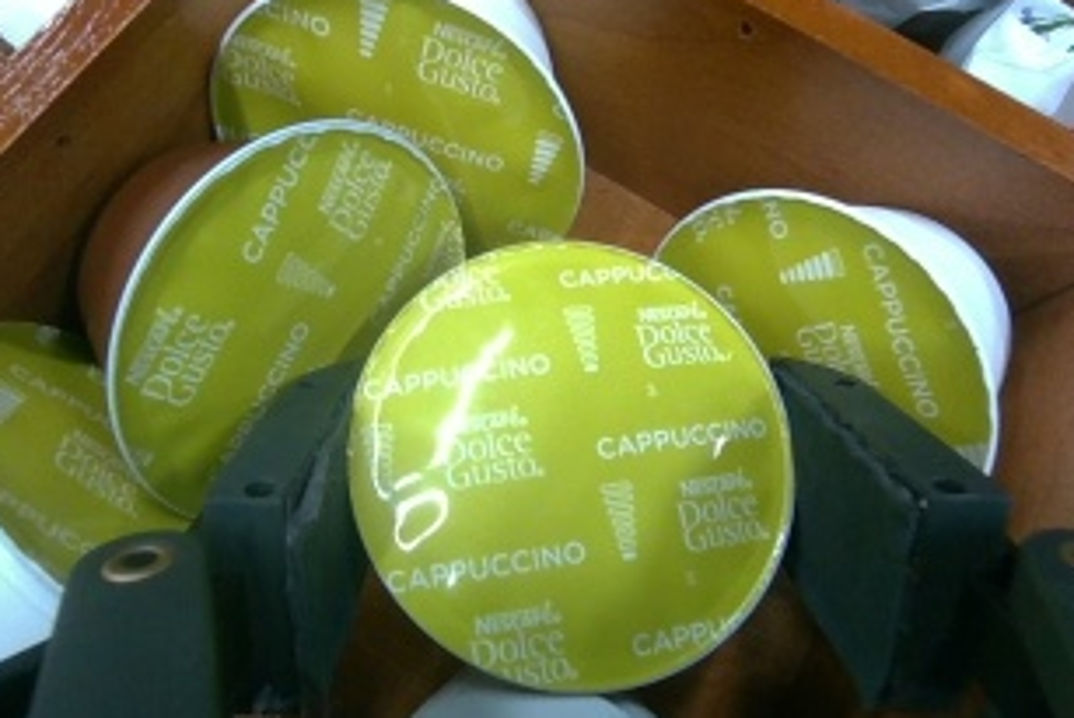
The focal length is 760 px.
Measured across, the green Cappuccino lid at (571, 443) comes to 4.6 centimetres.
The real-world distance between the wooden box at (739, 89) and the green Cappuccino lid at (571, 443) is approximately 6.3 centimetres.
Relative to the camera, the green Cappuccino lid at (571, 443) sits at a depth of 7.7 centimetres.
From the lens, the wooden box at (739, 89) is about 10.8 centimetres away.
